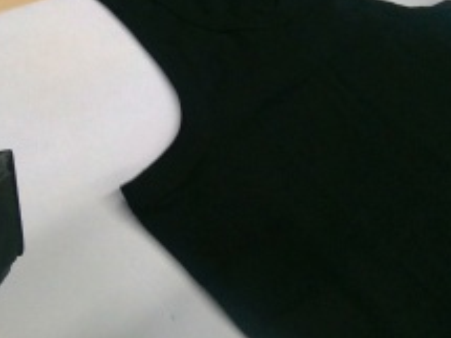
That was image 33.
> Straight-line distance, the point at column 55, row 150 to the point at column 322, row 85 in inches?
Somewhere around 7.5 inches.
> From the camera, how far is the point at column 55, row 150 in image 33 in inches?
Around 10.2 inches.
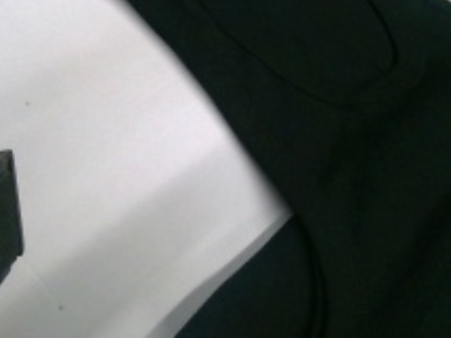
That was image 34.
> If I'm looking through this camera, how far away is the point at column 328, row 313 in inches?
I'd say 7.6 inches.
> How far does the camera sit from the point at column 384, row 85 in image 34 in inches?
About 10.5 inches.
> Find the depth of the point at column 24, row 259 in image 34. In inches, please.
Maybe 6.4 inches.
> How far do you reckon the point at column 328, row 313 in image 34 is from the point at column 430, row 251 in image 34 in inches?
I'd say 2.7 inches.
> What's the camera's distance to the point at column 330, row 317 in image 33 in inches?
Estimated at 9.1 inches.
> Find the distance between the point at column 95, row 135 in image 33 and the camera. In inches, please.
The depth is 10.7 inches.
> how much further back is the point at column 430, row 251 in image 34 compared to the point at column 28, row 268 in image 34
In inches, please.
2.5 inches.
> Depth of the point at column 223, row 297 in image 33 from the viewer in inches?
I'd estimate 9.0 inches.
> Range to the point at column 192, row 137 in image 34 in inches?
Close to 8.2 inches.
